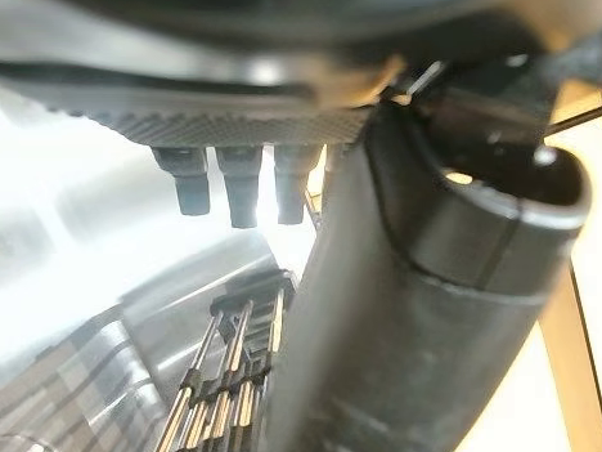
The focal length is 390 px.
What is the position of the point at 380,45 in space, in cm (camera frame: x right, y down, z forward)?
(1.0, -2.3, 5.1)

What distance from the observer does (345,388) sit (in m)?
0.06

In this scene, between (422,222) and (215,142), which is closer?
(422,222)

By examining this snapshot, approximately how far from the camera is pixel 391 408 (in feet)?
0.20

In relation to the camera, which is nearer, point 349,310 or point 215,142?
point 349,310

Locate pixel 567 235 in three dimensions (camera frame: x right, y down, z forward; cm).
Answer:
(3.3, 0.1, 4.9)

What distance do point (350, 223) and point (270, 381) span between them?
44 mm

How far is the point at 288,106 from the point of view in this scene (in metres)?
0.06

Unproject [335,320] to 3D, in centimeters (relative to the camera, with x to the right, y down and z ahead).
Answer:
(0.5, 1.5, 6.1)

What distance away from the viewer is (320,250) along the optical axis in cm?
6.6

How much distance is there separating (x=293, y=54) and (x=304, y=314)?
4.2 cm

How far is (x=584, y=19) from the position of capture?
0.171 ft

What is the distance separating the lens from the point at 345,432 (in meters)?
0.06

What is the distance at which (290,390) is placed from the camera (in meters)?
0.07

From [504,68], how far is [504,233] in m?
0.02

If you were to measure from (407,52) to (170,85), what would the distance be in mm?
33

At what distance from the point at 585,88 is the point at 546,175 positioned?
0.01 metres

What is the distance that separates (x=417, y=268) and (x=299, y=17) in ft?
0.11

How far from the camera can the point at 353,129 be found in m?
0.08

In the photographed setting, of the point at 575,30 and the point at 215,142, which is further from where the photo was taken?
the point at 215,142

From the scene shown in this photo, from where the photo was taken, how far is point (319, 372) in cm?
6.4
